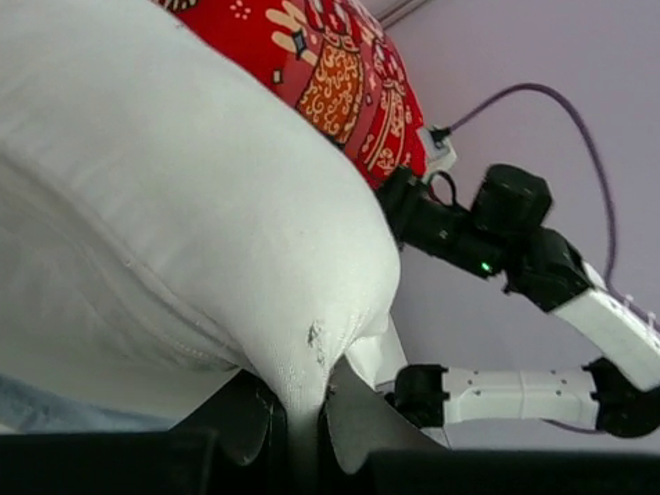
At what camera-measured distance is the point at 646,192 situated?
940 mm

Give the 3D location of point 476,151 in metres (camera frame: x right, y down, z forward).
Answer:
(0.283, -0.185, 1.081)

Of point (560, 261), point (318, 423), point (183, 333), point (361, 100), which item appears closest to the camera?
point (318, 423)

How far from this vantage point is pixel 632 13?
0.96 m

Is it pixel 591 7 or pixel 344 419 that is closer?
pixel 344 419

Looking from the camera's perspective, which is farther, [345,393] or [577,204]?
[577,204]

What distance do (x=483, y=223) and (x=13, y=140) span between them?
0.50m

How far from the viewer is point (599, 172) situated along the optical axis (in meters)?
0.98

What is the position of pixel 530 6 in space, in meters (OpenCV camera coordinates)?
(0.373, -0.450, 1.048)

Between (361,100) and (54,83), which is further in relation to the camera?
(361,100)

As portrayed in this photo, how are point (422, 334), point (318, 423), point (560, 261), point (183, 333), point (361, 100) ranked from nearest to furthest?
point (318, 423) < point (183, 333) < point (560, 261) < point (361, 100) < point (422, 334)

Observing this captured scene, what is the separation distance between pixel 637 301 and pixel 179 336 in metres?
0.98

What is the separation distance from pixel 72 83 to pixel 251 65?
0.53 m

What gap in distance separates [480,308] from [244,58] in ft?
2.19

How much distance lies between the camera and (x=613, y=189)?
962mm

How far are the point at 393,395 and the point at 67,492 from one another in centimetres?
78.3

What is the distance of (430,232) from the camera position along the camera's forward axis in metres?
0.59

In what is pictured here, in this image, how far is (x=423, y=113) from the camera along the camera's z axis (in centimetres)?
113.7

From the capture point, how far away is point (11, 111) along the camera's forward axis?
0.436 feet

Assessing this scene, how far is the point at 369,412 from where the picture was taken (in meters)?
0.09

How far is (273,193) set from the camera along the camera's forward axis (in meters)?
0.14

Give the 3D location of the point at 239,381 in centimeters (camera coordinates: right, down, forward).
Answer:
(-1.7, 2.6, 10.2)

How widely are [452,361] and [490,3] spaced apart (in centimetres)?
70.2
